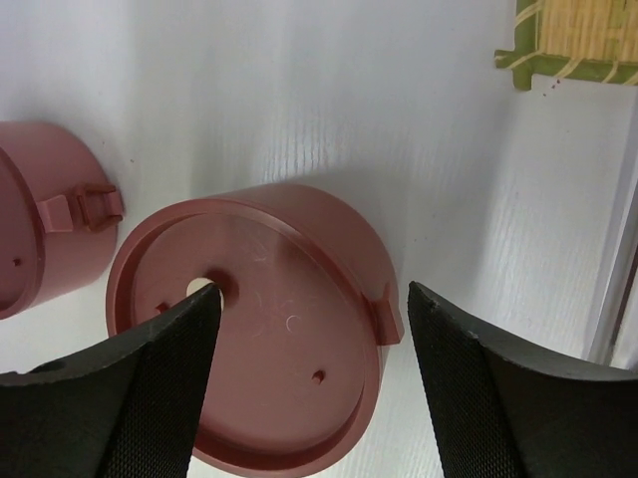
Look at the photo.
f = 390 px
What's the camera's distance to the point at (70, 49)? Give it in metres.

~0.288 m.

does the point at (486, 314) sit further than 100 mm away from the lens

Yes.

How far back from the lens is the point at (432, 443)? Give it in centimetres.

~27.3 cm.

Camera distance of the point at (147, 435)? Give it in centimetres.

~8.5 cm.

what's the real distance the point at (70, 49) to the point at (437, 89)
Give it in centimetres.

~26.8 cm.

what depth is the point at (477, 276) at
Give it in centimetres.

~23.6 cm.

